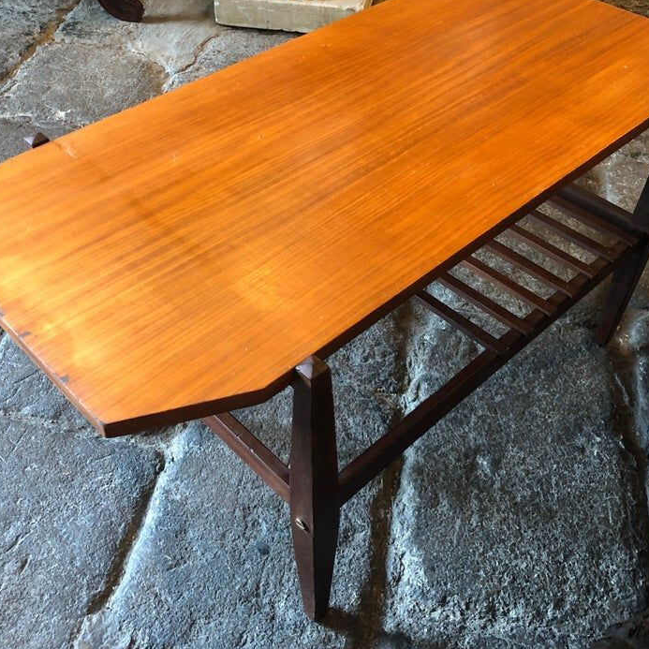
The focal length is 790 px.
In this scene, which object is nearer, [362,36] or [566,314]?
[362,36]

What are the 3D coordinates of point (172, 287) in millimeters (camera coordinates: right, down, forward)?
(-269, -65, 1399)

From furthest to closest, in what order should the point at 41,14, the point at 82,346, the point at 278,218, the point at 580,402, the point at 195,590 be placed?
the point at 41,14, the point at 580,402, the point at 195,590, the point at 278,218, the point at 82,346

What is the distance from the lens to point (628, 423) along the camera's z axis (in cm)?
229

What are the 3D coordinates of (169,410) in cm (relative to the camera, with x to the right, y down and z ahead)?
(-24, 13, 121)

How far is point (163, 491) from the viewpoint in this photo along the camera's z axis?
2.10m

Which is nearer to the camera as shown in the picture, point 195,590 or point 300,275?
point 300,275

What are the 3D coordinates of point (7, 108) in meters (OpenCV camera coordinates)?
(-1.35, -0.93, 3.36)

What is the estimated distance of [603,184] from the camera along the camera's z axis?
3110 millimetres

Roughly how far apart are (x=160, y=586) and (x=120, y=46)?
2.76m

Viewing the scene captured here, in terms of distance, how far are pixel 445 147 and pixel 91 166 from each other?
2.48 ft

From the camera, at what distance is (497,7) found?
7.14 feet

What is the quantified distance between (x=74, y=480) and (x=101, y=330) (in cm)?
94

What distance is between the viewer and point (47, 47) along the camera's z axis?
12.3 feet

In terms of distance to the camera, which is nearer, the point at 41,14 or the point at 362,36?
the point at 362,36

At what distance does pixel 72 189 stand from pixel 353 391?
3.46 feet

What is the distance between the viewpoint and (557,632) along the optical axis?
1866 millimetres

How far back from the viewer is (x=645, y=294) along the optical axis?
2.66m

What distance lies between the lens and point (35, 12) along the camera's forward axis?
13.1ft

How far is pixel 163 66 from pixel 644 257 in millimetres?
2371

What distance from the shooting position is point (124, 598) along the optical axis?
1.90m

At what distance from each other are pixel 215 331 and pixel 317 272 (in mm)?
226

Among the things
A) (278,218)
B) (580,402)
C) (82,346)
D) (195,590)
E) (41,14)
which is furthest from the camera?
(41,14)
